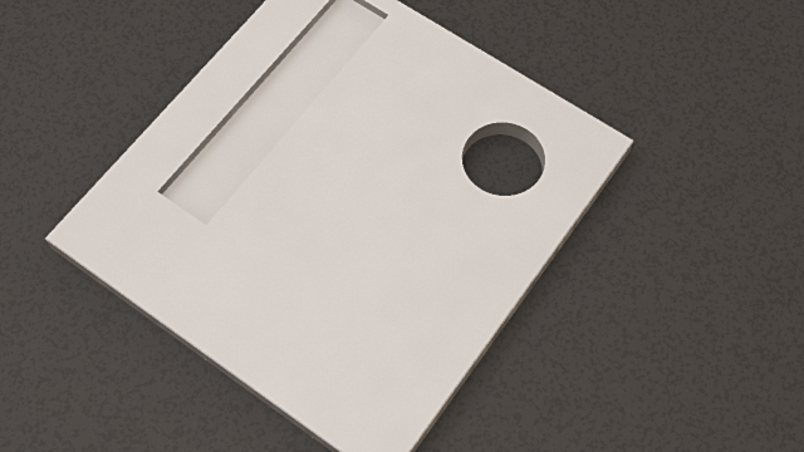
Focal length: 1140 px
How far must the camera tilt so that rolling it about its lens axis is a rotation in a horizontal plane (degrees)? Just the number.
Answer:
25
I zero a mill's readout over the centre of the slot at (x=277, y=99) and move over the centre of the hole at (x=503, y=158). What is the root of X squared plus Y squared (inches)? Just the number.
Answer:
3.7
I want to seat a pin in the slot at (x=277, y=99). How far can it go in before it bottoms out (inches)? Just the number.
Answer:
0.2
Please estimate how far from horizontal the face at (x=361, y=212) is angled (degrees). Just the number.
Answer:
0
